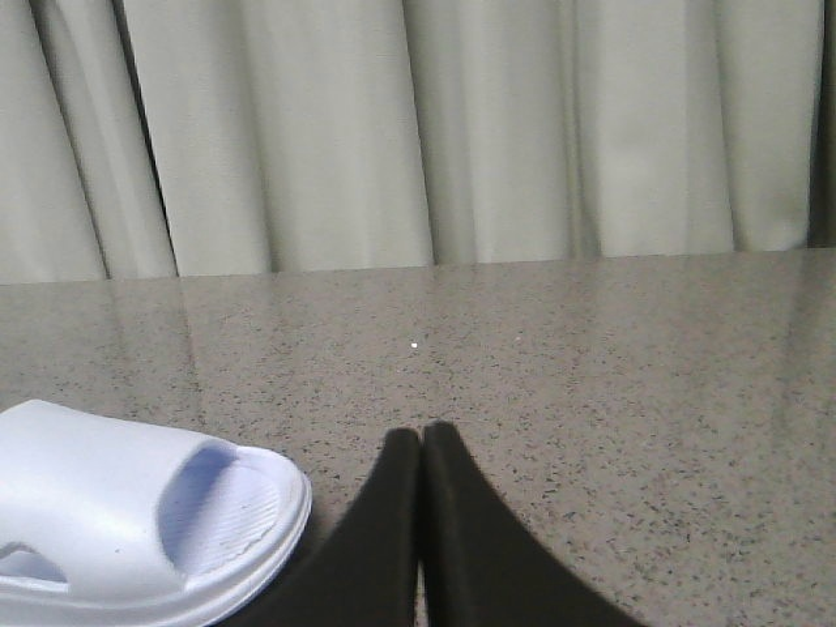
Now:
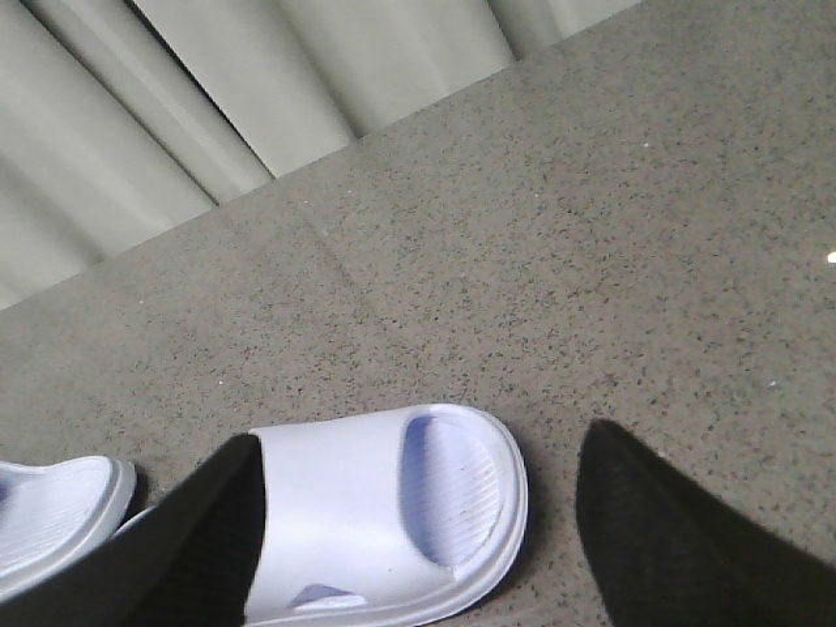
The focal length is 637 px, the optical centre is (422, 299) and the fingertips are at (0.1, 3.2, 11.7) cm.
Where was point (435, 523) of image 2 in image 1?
[192, 547]
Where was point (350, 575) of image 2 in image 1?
[70, 542]
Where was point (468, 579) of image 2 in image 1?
[198, 593]
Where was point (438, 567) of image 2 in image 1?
[172, 567]
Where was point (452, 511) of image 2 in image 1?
[215, 541]
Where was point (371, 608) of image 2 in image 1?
[72, 601]
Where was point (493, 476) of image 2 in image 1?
[273, 511]
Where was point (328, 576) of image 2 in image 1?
[42, 537]
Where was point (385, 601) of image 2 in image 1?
[92, 595]
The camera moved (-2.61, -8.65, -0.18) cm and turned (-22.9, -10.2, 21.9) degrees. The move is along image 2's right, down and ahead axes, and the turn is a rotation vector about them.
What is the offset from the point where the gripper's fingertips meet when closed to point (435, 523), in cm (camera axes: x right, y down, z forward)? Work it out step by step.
Same point in image 1: (192, 547)
Lens distortion: small
With the camera's turn undone = (192, 547) rotated by (22.9, 10.2, -21.9) degrees = (376, 321)
Shift in y = 321 - 523 = -202 px
Pixels from centre = 321 - 299 = 22 px
Depth = (focal length · move down - pixels from centre · move ahead) / shift = (637 · (-8.65) - 22 · (-0.18)) / (-202) = (-5510.05 - (-3.96)) / (-202) = -5506.09 / (-202) = 27.3 cm
Right of the camera = (x - centre x) · depth / focal length = (435 - 422) · 27.3 / 637 = 0.6 cm
Down from the camera = (y - centre y) · depth / focal length = (523 - 299) · 27.3 / 637 = 9.6 cm
From the fingertips = (right, down, depth) - fingertips = (0.6, 9.6, 27.3) - (0.1, 3.2, 11.7) = (0.5, 6.4, 15.6) cm
Would the fingertips close on that exact spot? no
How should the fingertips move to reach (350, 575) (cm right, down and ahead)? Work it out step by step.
Same point in image 1: (70, 542)
Lens distortion: small
With the camera's turn undone = (70, 542) rotated by (22.9, 10.2, -21.9) degrees = (281, 350)
Shift in y = 350 - 575 = -225 px
Pixels from centre = 350 - 299 = 51 px
Depth = (focal length · move down - pixels from centre · move ahead) / shift = (637 · (-8.65) - 51 · (-0.18)) / (-225) = (-5510.05 - (-9.18)) / (-225) = -5500.87 / (-225) = 24.4 cm
Right of the camera ≈ -2.7 cm
Down from the camera ≈ 10.4 cm
From the fingertips = (right, down, depth) - fingertips = (-2.7, 10.4, 24.4) - (0.1, 3.2, 11.7) = (-2.8, 7.2, 12.7) cm
Would the fingertips close on that exact spot? no
